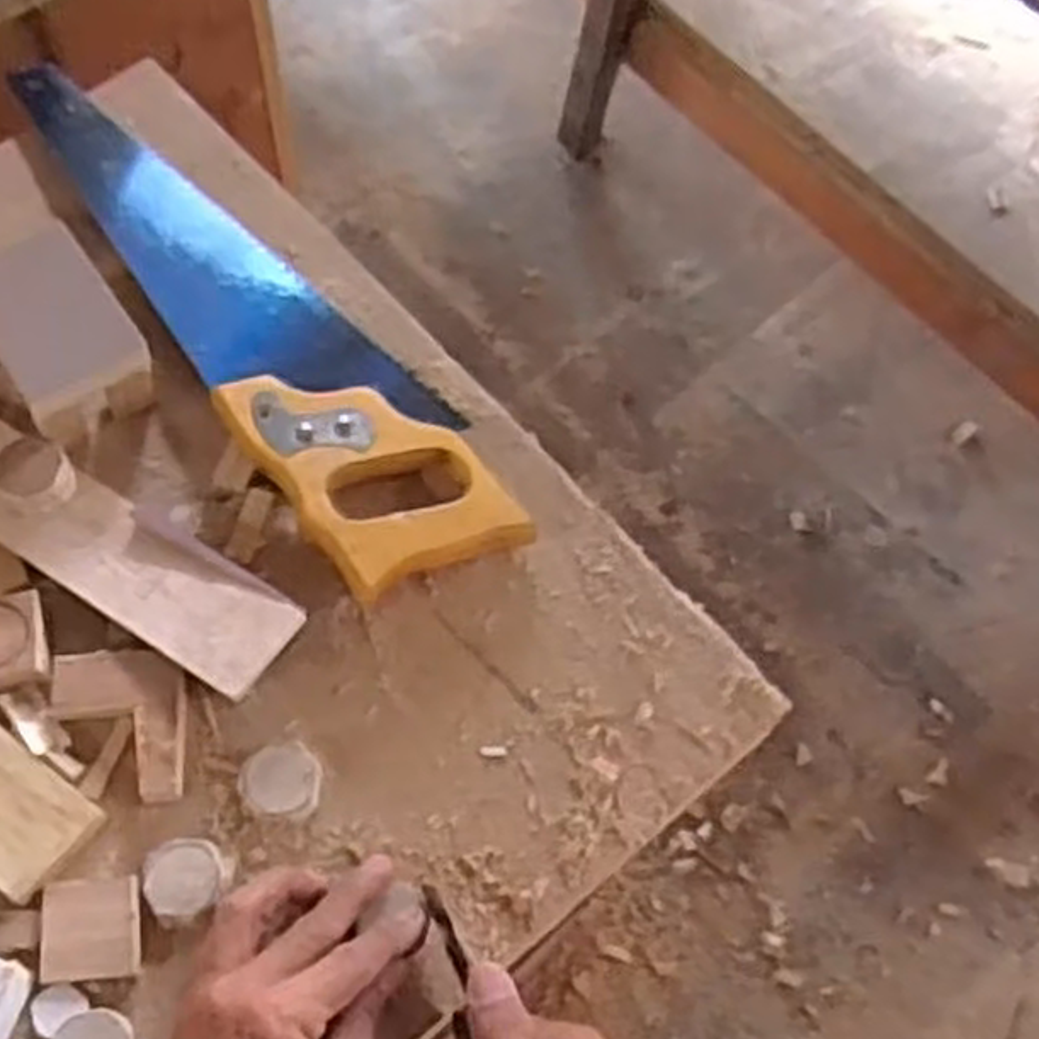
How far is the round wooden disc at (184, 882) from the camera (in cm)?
54.3
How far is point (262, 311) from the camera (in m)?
0.636
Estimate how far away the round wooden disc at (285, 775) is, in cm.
56.2
